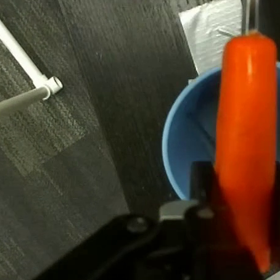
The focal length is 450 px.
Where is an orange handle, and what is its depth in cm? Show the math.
Position in the image: (247, 108)
Edges: (216, 150), (276, 152)
Apparent size = sqrt((276 - 216)^2 + (152 - 150)^2) = 60 px
True size: about 2.1 cm
Distance from the camera = focal length * true size / apparent size = 450 * 2.1 / 60 = 15.8 cm
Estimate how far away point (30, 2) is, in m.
1.24
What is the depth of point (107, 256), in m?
0.11
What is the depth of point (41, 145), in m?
1.38
